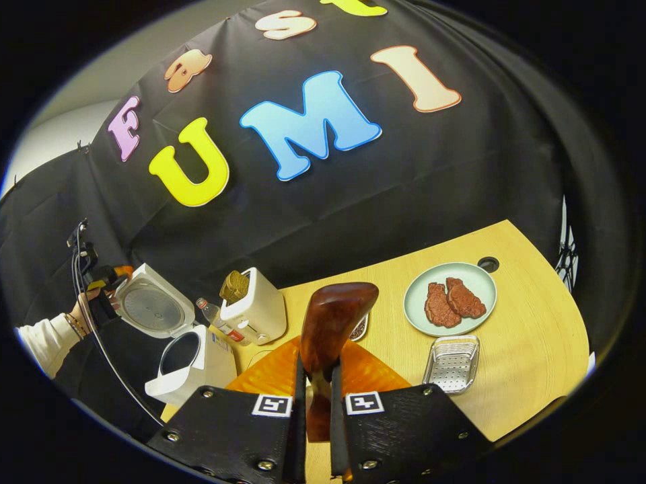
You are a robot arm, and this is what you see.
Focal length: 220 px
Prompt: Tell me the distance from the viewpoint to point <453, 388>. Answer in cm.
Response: 22.6

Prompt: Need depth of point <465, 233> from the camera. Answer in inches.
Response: 26.3

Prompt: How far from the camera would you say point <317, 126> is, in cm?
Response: 57.7

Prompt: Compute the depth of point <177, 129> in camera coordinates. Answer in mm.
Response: 549

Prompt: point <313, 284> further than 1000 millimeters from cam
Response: No

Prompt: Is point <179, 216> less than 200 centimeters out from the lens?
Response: Yes

